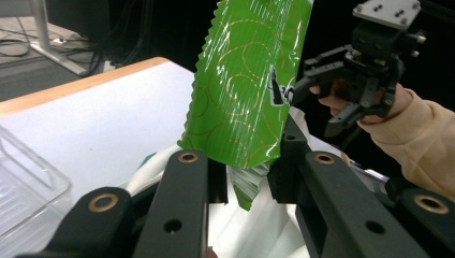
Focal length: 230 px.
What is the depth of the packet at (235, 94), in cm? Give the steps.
True size ≈ 4.0 cm
Opposite edges: (192, 85), (289, 107)
Size in pixels = sqrt((289 - 192)^2 + (107 - 85)^2) = 99 px
Distance = focal length * true size / size in pixels = 230 * 4.0 / 99 = 9.3 cm
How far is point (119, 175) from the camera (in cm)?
32.1
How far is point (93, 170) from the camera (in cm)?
31.5
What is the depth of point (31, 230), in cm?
23.9
